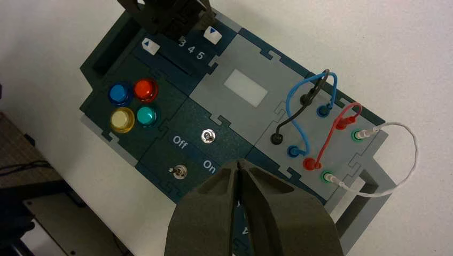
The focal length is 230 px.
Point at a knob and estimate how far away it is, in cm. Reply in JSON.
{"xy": [212, 34], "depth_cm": 27.2}
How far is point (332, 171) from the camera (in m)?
0.25
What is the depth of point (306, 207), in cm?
7.7
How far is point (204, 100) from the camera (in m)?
0.27
